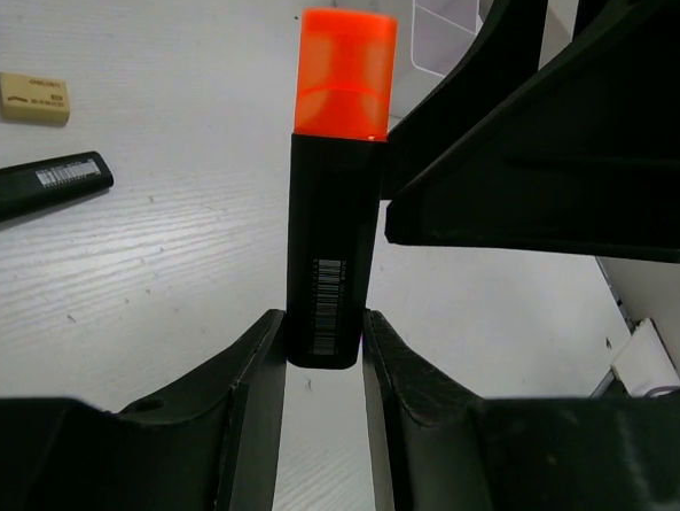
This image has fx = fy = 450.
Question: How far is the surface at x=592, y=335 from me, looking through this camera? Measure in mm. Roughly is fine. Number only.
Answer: 596

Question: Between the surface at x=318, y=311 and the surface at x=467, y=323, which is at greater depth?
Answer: surface at x=467, y=323

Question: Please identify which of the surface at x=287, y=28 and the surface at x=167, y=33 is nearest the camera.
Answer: surface at x=167, y=33

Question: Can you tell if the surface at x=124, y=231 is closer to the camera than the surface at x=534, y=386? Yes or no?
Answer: Yes

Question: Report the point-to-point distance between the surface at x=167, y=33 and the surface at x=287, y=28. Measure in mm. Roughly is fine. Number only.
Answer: 127

